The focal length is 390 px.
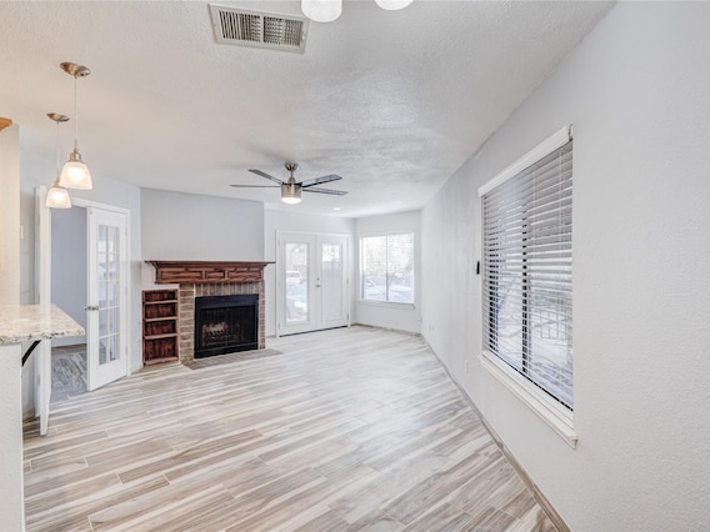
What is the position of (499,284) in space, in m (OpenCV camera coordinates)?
(1.17, 0.15, 3.18)

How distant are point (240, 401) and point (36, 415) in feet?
5.96

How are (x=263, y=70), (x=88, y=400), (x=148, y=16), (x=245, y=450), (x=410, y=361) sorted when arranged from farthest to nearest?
1. (x=410, y=361)
2. (x=88, y=400)
3. (x=245, y=450)
4. (x=263, y=70)
5. (x=148, y=16)

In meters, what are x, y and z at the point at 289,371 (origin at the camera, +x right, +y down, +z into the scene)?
(-0.88, 1.42, 5.14)

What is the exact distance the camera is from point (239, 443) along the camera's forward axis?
307 centimetres

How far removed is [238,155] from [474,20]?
263 centimetres

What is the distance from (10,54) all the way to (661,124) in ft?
9.66

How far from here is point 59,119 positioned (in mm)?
2744

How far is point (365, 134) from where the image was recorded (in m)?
3.19

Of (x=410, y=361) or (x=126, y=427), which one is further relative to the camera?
(x=410, y=361)

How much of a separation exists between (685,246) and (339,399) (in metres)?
3.40

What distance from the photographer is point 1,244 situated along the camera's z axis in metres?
2.90

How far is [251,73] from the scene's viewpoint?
2.15 metres

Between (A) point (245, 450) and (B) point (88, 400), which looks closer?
(A) point (245, 450)

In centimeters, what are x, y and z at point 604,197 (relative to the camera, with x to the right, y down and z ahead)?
(110, -30, 174)

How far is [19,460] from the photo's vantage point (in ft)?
4.77

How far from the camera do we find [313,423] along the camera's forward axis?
3469mm

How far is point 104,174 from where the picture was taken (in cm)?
449

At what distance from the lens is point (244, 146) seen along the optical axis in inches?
137

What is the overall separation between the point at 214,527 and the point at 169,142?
9.67 feet

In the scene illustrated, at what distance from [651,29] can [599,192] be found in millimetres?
628

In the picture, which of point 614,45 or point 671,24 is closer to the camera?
point 671,24

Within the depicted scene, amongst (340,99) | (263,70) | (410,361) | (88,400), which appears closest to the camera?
(263,70)
